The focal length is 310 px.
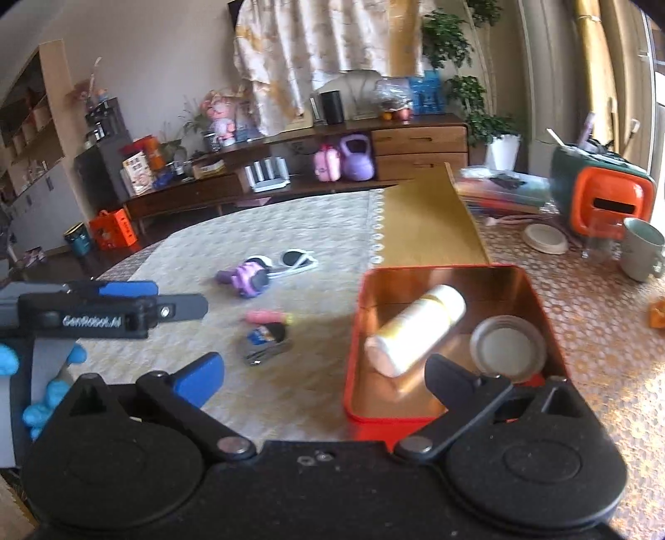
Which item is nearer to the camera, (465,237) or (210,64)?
(465,237)

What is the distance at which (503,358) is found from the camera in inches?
9.77

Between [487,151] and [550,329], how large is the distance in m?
1.51

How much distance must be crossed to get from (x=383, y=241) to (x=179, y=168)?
2138 millimetres

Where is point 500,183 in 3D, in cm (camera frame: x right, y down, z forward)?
(32.7, -18.9, 49.5)

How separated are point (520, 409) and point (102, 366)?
523 millimetres

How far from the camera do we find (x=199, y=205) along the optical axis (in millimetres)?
1983

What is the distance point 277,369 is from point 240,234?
387 millimetres

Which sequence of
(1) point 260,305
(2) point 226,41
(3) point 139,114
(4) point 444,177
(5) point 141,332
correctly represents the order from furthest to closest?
(3) point 139,114 > (2) point 226,41 > (4) point 444,177 > (1) point 260,305 > (5) point 141,332

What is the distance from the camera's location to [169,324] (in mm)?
435

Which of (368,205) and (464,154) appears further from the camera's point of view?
(464,154)

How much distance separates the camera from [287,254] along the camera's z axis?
1.526 ft

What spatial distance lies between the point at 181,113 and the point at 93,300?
2.41m

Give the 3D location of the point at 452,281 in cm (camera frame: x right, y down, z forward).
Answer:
(14.1, -0.3, 32.7)

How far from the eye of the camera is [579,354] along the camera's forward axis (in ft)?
0.83

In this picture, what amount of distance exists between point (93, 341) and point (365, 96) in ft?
6.21

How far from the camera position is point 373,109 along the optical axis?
1.70 meters

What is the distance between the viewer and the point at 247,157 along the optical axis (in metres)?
1.85

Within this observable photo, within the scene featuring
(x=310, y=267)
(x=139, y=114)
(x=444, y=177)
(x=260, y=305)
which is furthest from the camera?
(x=139, y=114)

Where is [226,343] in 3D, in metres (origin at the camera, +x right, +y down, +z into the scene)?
(-0.129, 0.077, 0.381)

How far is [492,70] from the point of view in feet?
3.98

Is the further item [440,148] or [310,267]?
[440,148]

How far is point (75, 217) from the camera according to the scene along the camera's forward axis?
7.604 ft
